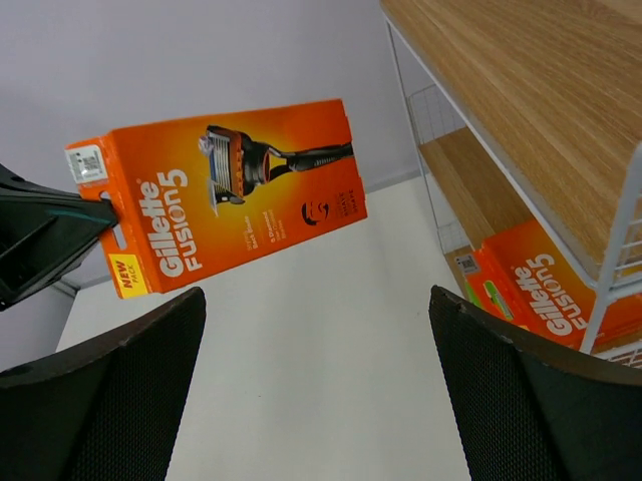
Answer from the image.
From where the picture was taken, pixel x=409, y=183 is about 760 millimetres away.
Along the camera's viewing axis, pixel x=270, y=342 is 678 millimetres out.
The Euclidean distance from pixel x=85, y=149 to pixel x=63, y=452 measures 198 millimetres.
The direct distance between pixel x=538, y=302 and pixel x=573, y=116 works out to 141 millimetres.
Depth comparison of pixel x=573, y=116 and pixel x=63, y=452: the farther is pixel x=573, y=116.
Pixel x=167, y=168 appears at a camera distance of 234 millimetres.
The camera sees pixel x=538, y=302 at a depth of 274 millimetres.
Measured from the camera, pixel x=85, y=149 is 221 millimetres away.
